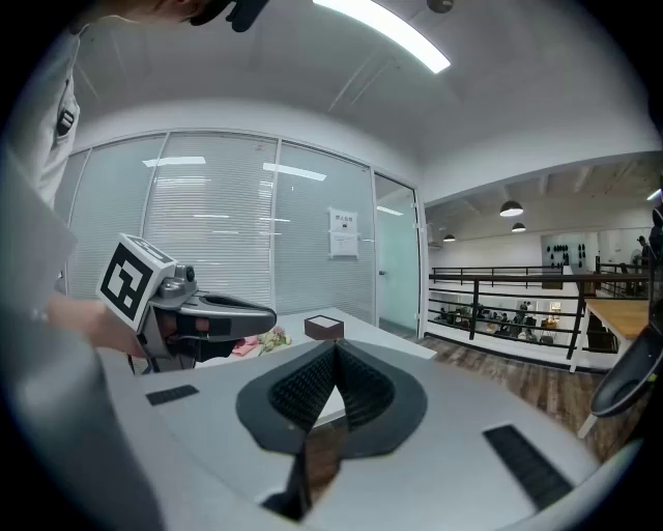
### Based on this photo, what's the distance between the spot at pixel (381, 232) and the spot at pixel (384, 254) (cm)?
39.5

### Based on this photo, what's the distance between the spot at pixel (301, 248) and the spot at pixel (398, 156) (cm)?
209.3

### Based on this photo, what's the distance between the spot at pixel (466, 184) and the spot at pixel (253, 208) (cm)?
259.9

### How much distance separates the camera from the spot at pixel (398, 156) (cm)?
203.5

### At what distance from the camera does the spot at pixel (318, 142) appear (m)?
1.444

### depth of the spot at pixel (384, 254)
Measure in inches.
108.4

